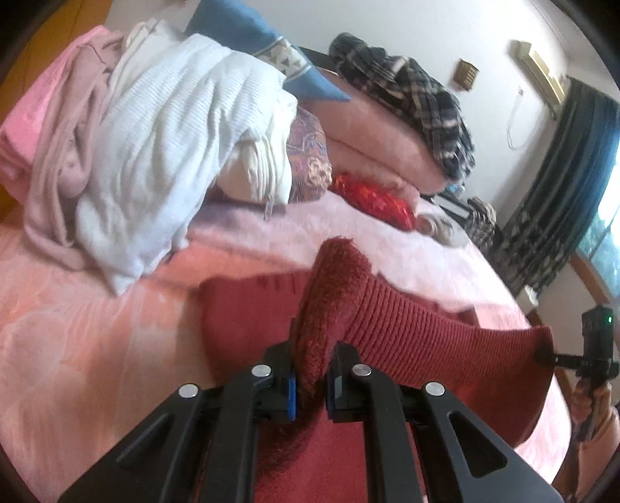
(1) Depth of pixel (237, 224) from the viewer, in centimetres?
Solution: Approximately 43.0 centimetres.
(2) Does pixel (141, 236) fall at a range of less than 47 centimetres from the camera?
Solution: yes
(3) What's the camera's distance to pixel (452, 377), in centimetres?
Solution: Roughly 16.0 centimetres from the viewpoint.
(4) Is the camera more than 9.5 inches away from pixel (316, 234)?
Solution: yes
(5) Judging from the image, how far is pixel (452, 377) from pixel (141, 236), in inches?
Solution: Somewhere around 14.0 inches.
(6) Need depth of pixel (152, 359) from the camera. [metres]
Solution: About 0.209 metres from the camera.
